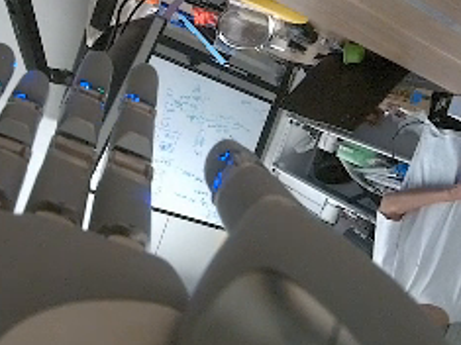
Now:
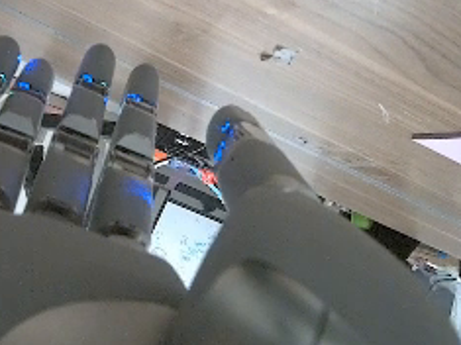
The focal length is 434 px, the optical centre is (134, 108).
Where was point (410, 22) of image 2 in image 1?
out of view
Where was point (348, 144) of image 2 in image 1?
out of view
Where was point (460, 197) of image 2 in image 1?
out of view
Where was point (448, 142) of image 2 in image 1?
out of view
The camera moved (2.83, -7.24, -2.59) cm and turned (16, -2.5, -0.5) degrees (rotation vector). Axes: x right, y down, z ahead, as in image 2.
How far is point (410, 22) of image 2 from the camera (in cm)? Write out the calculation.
Match in image 1: out of view, so can't triangulate
Depth by eye ≈ 22.0 cm
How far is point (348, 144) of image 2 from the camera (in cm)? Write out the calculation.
Match in image 1: out of view, so can't triangulate
Depth by eye ≈ 45.1 cm
